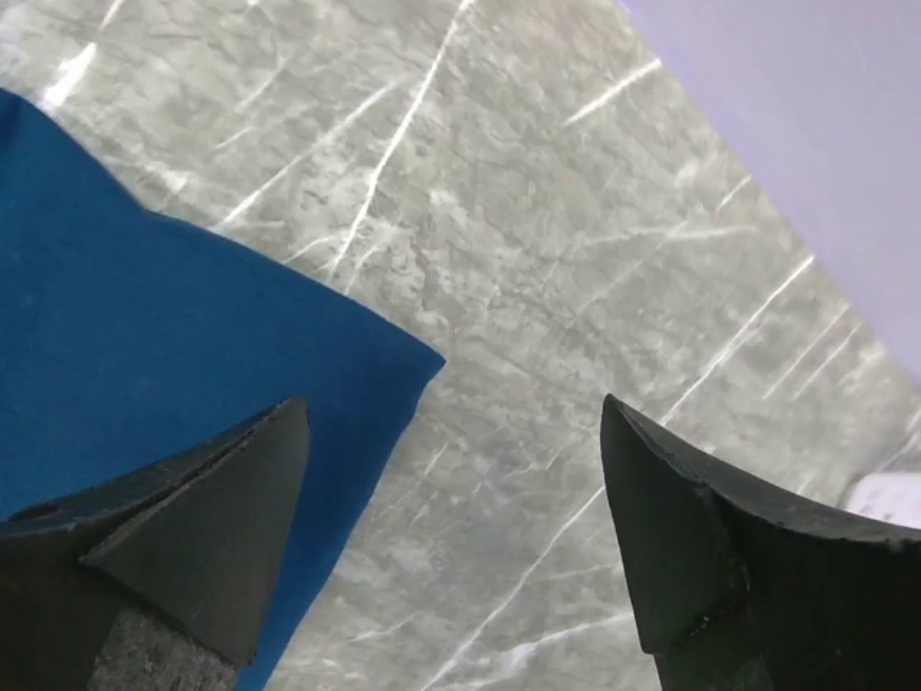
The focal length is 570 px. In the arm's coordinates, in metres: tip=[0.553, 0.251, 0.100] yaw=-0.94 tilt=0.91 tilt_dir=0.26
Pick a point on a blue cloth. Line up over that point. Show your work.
Blue cloth: at (151, 331)
Spot straight below the gripper: (378, 383)
Error right in the picture ≈ -0.076 m
Error up in the picture ≈ 0.022 m
Picture right, in the arm's axes = (cos(yaw), sin(yaw)) = (cos(-0.94), sin(-0.94)) = (0.590, -0.808)
Picture up, in the arm's axes = (-sin(yaw), cos(yaw)) = (0.808, 0.590)
Move = error right * picture right + error up * picture up = -0.076 * (0.590, -0.808) + 0.022 * (0.808, 0.590) = (-0.027, 0.074) m
Target = tip + move = (0.553, 0.251) + (-0.027, 0.074) = (0.526, 0.325) m
Distance to move = sqrt((-0.027)^2 + 0.074^2) = 0.079 m
Lined up already (within 0.02 m)? 0.079 >= 0.02, so no
